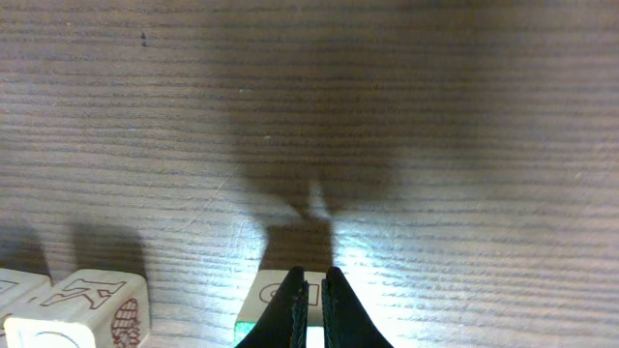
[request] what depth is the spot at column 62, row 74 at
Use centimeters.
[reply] ~11.1 cm.
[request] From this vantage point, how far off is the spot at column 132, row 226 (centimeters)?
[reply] ~12.3 cm.
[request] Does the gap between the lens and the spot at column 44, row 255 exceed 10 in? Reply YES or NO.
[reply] NO.
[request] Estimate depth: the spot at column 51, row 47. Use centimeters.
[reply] ~10.9 cm.
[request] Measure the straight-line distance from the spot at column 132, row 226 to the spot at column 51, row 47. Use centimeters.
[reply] ~7.0 cm.
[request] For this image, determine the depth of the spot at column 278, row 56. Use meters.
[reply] ~0.104 m.
